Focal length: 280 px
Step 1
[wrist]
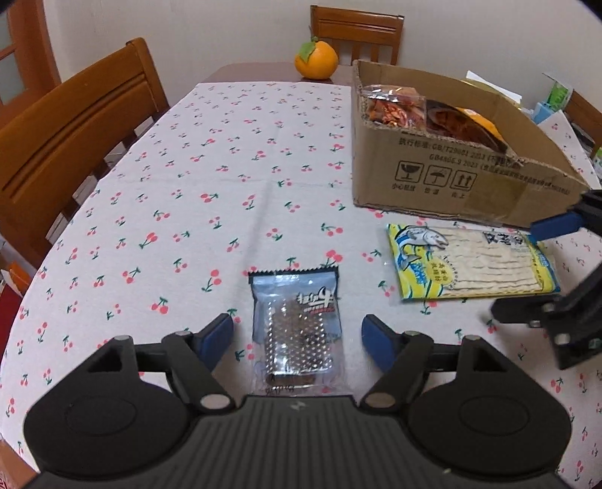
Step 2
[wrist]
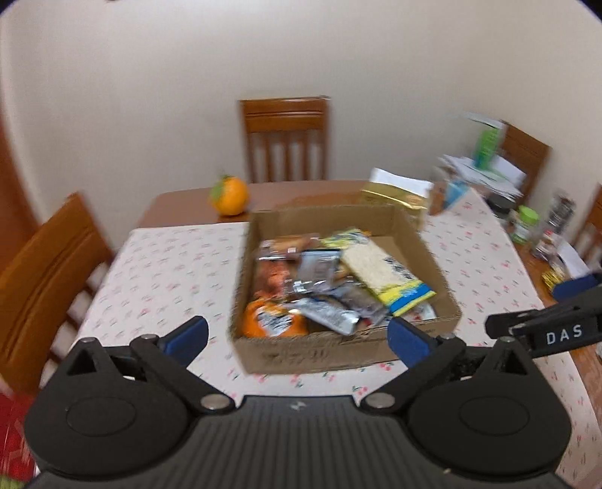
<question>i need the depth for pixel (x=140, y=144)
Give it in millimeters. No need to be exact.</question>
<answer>1195 mm.</answer>
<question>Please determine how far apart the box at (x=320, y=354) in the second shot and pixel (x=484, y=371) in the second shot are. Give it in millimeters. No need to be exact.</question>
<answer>232 mm.</answer>
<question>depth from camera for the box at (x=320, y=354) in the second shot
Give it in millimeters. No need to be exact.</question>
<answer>283 mm.</answer>
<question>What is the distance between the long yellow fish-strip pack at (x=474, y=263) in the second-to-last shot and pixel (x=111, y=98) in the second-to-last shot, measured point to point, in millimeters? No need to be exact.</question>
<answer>533 mm.</answer>
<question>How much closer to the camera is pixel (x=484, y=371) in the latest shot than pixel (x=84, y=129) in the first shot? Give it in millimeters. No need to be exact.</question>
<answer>233 mm.</answer>
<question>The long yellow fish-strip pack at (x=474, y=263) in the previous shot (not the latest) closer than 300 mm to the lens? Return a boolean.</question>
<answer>True</answer>
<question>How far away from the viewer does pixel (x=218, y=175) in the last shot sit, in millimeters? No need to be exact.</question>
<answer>1355 mm.</answer>
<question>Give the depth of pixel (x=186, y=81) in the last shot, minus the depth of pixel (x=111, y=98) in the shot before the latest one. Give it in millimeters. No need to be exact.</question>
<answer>706 mm.</answer>
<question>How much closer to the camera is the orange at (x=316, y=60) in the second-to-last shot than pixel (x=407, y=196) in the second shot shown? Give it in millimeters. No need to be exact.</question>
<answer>103 mm.</answer>
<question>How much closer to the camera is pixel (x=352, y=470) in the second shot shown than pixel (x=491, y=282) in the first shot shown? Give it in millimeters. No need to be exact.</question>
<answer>139 mm.</answer>
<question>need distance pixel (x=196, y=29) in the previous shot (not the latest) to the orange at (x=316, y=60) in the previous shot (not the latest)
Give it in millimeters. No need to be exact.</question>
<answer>1031 mm.</answer>
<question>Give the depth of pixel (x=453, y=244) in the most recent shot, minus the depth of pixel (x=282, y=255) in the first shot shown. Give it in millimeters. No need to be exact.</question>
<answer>291 mm.</answer>
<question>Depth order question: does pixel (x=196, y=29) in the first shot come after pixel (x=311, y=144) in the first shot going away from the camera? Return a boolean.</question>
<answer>True</answer>
